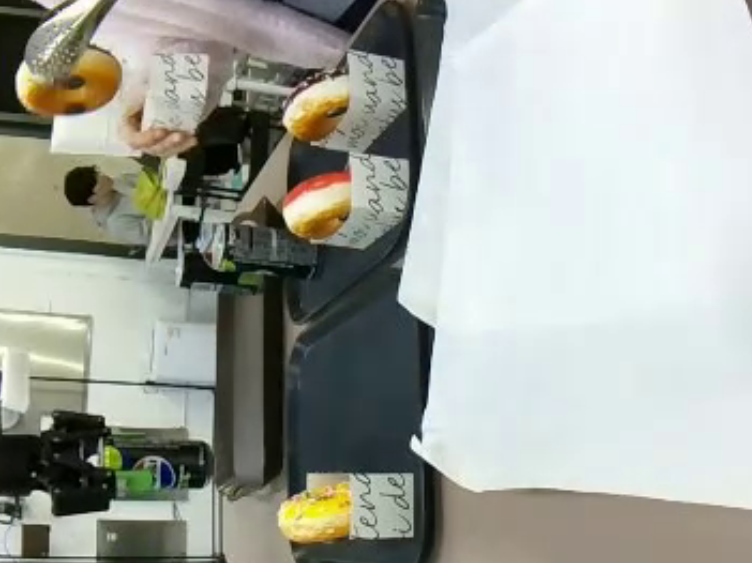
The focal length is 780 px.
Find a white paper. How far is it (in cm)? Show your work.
Pixel: (382, 497)
Edge pixels: (381, 474), (381, 538)
Apparent size = 538 − 474 = 64 px
True size ≈ 5.1 cm
Distance = focal length × true size ÷ apparent size = 780 × 5.1 ÷ 64 = 62.2 cm
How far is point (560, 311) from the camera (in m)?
0.416
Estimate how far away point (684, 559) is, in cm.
34.6
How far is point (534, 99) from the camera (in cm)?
45.0
